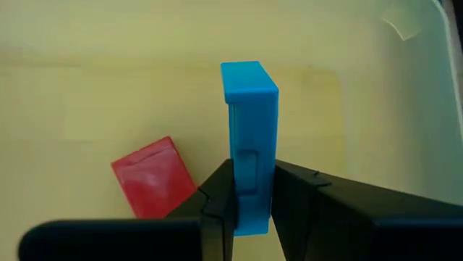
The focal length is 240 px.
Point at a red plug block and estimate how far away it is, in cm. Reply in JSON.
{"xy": [158, 185], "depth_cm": 12.3}
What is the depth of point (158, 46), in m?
0.154
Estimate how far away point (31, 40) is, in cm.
14.5
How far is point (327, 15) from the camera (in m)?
0.171
